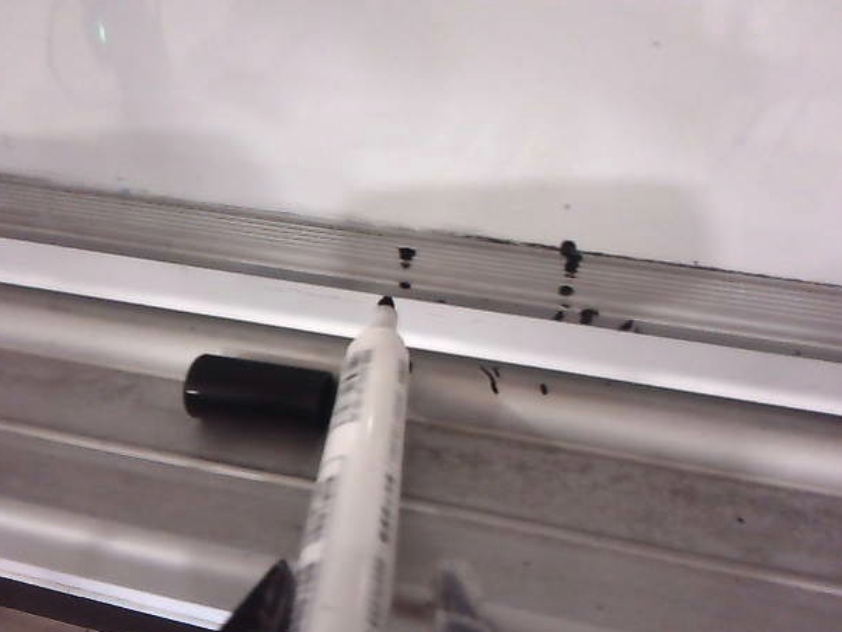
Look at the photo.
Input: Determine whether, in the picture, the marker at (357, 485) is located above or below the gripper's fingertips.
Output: Above
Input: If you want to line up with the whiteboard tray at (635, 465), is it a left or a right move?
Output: Right
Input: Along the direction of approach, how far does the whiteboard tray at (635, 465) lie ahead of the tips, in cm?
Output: 4 cm
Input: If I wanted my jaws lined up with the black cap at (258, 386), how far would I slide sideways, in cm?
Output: 3 cm to the left
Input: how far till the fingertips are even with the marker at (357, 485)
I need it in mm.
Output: 8 mm
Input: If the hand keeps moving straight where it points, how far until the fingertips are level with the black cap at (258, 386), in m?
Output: 0.06 m
